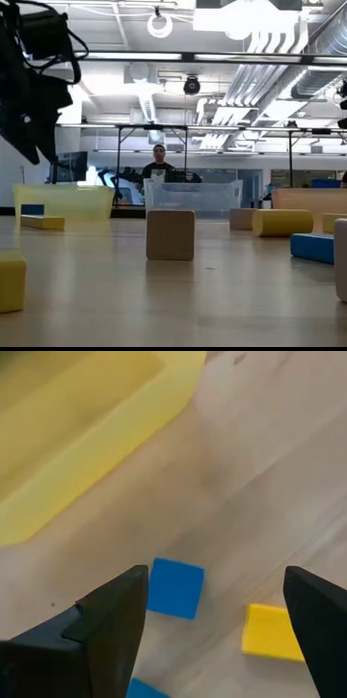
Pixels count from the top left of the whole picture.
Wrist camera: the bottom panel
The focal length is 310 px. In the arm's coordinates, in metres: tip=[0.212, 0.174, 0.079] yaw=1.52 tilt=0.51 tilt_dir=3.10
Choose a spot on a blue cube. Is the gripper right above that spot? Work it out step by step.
Blue cube: at (175, 587)
Spot straight below the gripper: (210, 579)
Gap right in the picture ≈ -0.021 m
Gap up in the picture ≈ -0.005 m
Picture right, in the arm's axes = (cos(yaw), sin(yaw)) = (cos(1.52), sin(1.52)) = (0.051, 0.999)
Picture up, in the arm's axes = (-sin(yaw), cos(yaw)) = (-0.999, 0.051)
Move = gap right * picture right + gap up * picture up = -0.021 * (0.051, 0.999) + (-0.005) * (-0.999, 0.051) = (0.004, -0.021) m
New position = tip + move = (0.212, 0.174) + (0.004, -0.021) = (0.216, 0.153) m
Length of the move = sqrt(0.004^2 + (-0.021)^2) = 0.021 m
Lined up (within 0.02 m)? 0.021 >= 0.02, so no
